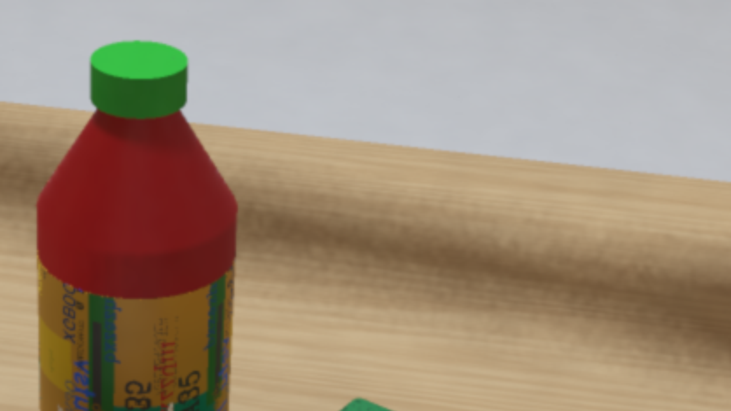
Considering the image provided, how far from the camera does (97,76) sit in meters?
0.532

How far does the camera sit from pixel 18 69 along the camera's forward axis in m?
2.827

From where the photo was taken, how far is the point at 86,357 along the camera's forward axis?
1.815 feet

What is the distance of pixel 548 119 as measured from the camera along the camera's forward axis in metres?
2.792

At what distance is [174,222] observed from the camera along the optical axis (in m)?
0.538

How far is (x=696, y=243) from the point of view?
32.03 inches

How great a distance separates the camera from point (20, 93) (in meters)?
2.743

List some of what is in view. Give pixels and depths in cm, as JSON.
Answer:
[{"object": "bottle", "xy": [137, 287], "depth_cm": 53.9}]
